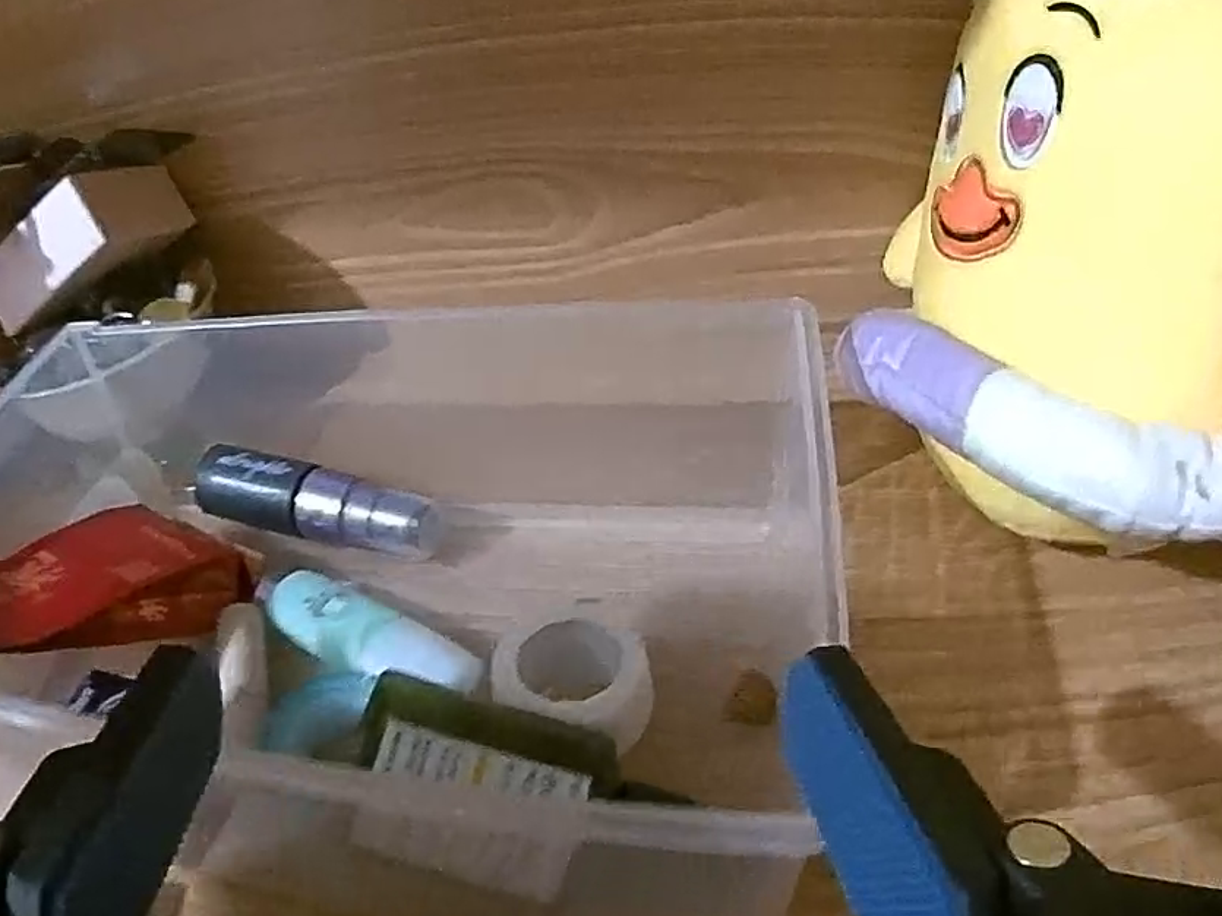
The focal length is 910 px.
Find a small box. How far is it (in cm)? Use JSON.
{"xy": [92, 223], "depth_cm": 32.0}
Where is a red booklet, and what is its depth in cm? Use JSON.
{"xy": [133, 572], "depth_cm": 24.7}
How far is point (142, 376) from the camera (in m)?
0.311
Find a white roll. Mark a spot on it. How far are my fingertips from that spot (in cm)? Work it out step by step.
Where the fingertips would meet: at (502, 681), depth ≈ 12.9 cm
White roll: at (565, 665), depth ≈ 22.3 cm
Ahead = object depth − fingertip depth = 22.3 − 12.9 = 9.4 cm
Right of the fingertips ≈ 1.7 cm
Down from the fingertips ≈ 2.2 cm
Distance = √(ahead² + right² + down²) = √(9.4² + 1.7² + 2.2²) = 9.8 cm
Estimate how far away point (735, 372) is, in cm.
25.7
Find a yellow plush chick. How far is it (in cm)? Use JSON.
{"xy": [1126, 249], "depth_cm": 16.9}
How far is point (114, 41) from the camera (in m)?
0.346
